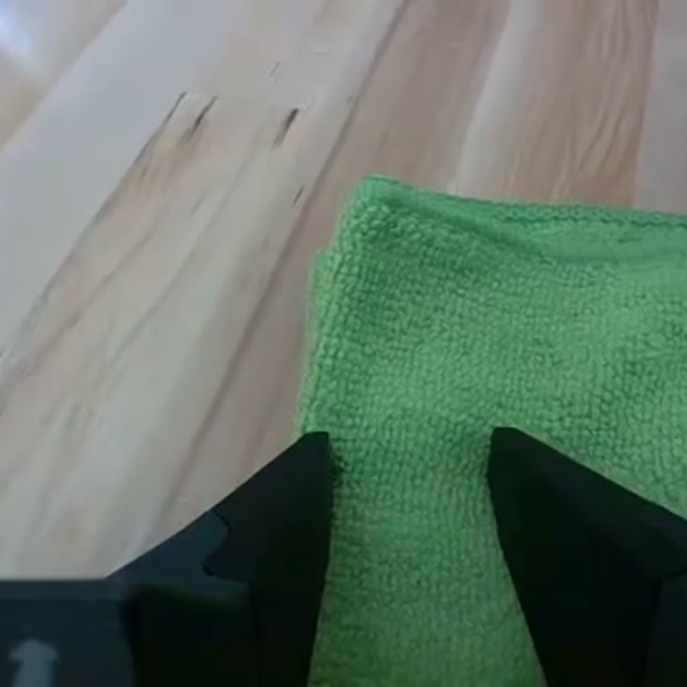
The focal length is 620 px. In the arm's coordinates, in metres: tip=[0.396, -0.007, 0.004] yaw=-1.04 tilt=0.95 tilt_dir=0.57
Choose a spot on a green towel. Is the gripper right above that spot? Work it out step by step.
Green towel: pixel (630, 333)
Spot straight below the gripper: (406, 467)
Offset right in the picture ≈ 0.046 m
Offset up in the picture ≈ 0.025 m
Picture right, in the arm's axes = (cos(yaw), sin(yaw)) = (cos(-1.04), sin(-1.04)) = (0.506, -0.862)
Picture up, in the arm's axes = (-sin(yaw), cos(yaw)) = (0.862, 0.506)
Move = offset right × picture right + offset up × picture up = 0.046 × (0.506, -0.862) + 0.025 × (0.862, 0.506) = (0.045, -0.027) m
Goal = tip + move = (0.396, -0.007) + (0.045, -0.027) = (0.441, -0.034) m
Length of the move = √(0.045² + (-0.027)²) = 0.052 m
Lined up (within 0.02 m)? 0.052 ≥ 0.02, so no
